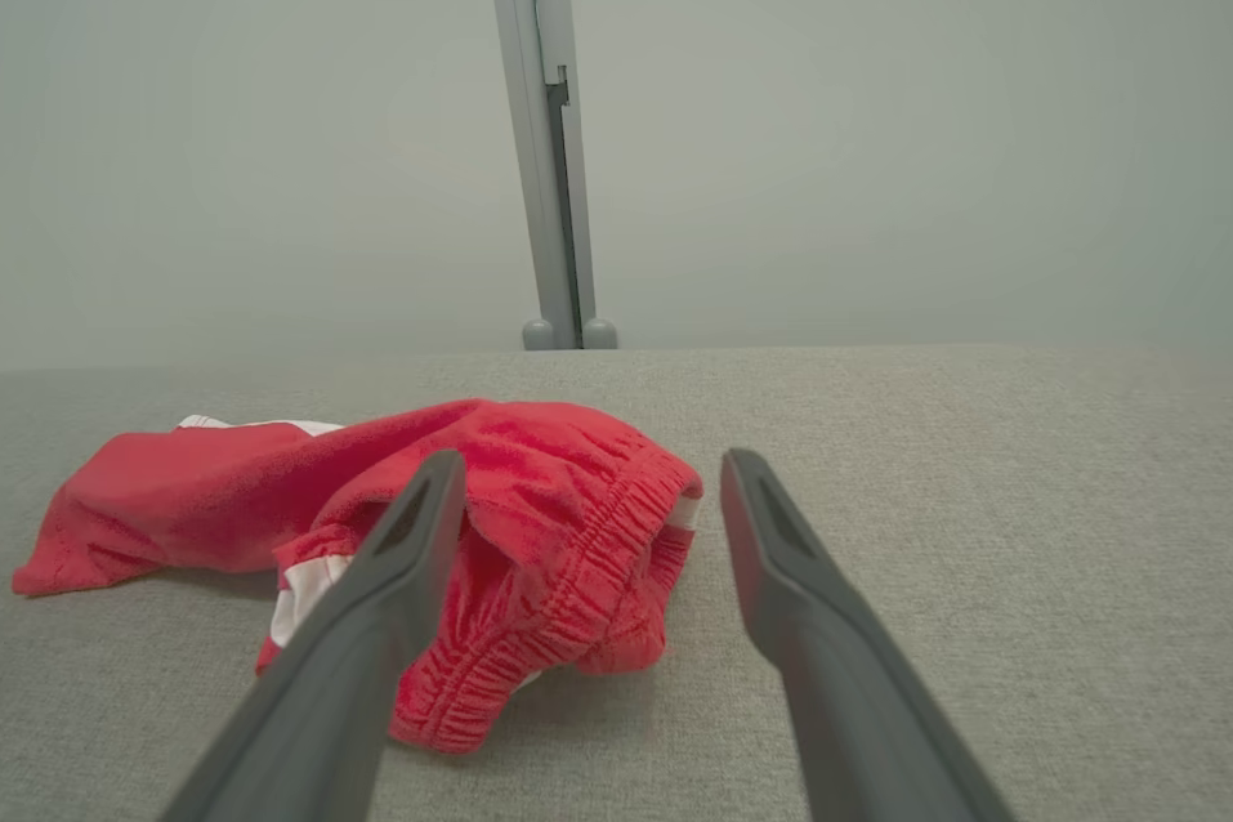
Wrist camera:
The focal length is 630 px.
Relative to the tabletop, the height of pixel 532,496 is 0.09 metres.
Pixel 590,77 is 0.14 metres above the tabletop.
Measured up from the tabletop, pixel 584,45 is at 0.17 metres.
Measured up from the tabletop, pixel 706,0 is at 0.20 metres.
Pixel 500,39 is 0.18 metres above the tabletop.
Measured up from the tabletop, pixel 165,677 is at 0.00 metres.
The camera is 0.18 metres above the tabletop.
